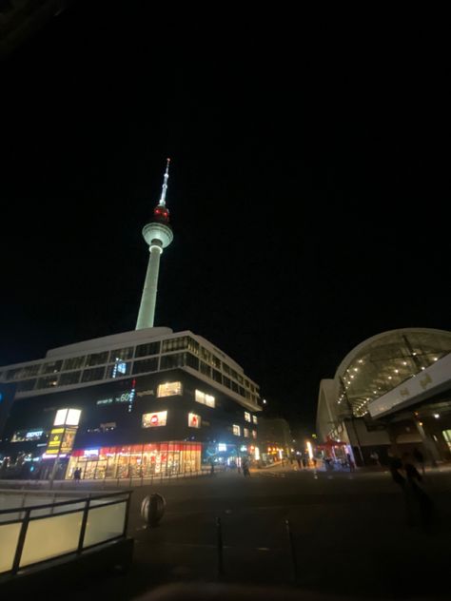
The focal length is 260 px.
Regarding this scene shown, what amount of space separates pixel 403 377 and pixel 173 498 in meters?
42.9

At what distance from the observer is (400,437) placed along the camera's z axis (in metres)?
26.9

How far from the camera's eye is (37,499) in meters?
7.39

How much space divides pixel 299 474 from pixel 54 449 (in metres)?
29.9

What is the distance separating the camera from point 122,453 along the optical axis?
3991cm

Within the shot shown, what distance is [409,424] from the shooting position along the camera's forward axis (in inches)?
1060

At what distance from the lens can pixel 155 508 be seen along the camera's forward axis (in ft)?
28.6

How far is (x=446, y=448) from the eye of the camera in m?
25.3

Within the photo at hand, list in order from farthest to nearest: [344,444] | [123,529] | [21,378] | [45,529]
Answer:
[21,378] → [344,444] → [123,529] → [45,529]

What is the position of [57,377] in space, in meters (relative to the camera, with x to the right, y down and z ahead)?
(-38.02, 17.34, 59.41)

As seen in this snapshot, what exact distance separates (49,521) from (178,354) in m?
43.5

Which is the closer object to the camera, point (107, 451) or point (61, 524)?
point (61, 524)

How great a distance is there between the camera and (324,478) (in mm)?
20016

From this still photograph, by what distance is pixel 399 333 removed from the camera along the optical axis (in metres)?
36.9

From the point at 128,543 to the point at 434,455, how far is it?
30604mm

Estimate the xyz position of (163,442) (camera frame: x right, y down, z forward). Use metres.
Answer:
(-9.00, 20.55, 37.91)

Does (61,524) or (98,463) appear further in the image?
(98,463)

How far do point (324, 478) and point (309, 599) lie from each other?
1960 centimetres

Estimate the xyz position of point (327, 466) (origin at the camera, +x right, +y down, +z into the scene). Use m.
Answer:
(11.96, 19.42, 30.69)

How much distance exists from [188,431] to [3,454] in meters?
44.5

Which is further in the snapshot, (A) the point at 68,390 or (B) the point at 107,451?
(A) the point at 68,390

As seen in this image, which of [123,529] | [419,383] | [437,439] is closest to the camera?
[123,529]

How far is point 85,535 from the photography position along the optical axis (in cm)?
519
